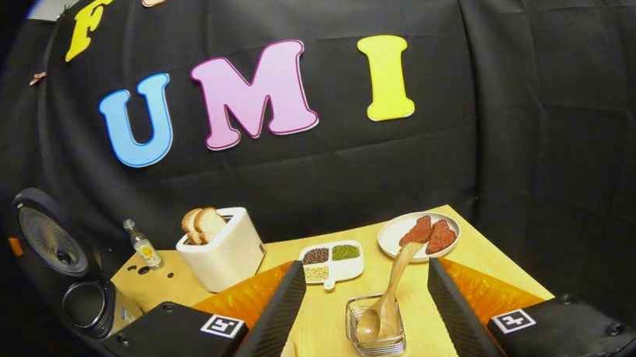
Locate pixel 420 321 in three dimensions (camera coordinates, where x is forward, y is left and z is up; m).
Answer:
(0.340, -0.156, -0.284)

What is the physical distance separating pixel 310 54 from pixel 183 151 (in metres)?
0.52

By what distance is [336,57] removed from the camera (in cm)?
69.5

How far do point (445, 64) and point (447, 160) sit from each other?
16.37 inches

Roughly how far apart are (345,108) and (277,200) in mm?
391

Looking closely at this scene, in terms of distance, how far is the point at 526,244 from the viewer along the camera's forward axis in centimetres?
73.4

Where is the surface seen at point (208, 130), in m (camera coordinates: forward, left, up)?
(0.711, 0.339, 0.155)

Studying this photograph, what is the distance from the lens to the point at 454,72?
752 millimetres

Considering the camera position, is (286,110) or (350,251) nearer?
(350,251)

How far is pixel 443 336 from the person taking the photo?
0.29 meters

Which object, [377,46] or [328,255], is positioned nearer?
[328,255]

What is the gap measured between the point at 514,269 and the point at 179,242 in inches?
27.93

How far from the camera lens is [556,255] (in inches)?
23.70

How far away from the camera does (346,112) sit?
749 mm

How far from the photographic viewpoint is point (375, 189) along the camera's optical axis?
0.84 m

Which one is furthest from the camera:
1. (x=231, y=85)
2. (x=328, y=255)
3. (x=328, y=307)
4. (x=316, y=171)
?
(x=316, y=171)

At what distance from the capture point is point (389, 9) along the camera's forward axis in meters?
0.66
